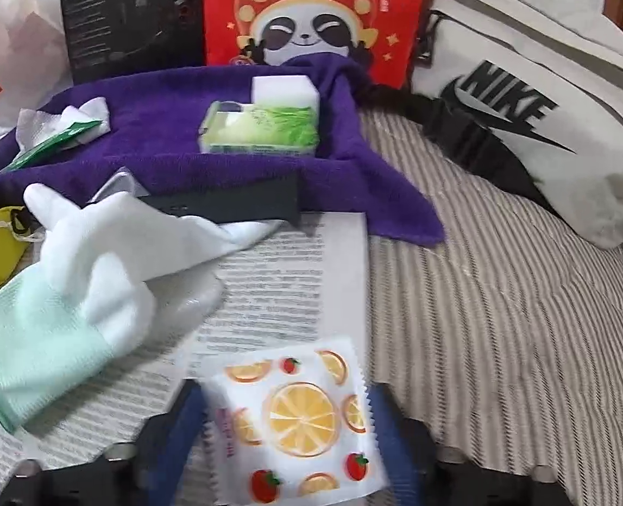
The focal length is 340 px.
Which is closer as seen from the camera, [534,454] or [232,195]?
[534,454]

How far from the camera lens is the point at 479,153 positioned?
0.25m

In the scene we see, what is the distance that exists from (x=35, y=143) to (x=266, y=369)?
0.32 meters

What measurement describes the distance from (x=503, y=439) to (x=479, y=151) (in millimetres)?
225

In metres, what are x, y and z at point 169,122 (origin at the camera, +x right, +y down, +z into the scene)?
(-0.124, -0.123, 0.268)

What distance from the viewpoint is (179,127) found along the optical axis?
0.26 m

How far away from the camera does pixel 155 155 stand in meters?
0.16

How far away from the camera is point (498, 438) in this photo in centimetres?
10.7

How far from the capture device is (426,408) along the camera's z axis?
115 millimetres

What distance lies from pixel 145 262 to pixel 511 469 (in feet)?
0.58

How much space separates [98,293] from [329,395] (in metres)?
0.10

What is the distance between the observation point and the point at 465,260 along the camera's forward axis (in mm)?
180

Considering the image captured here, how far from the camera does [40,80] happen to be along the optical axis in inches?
11.81

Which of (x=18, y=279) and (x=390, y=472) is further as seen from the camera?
(x=18, y=279)

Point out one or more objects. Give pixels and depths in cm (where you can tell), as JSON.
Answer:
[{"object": "green tissue pack", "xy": [258, 130], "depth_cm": 20.1}, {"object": "white Nike bag", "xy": [567, 124]}, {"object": "red panda bag", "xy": [312, 5]}, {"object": "black strap", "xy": [489, 149], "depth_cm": 24.4}, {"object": "striped bed cover", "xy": [524, 341], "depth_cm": 14.4}]

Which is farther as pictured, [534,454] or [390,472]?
[534,454]

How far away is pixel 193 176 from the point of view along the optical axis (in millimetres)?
164

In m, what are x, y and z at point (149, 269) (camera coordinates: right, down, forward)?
(-0.069, 0.005, 0.130)
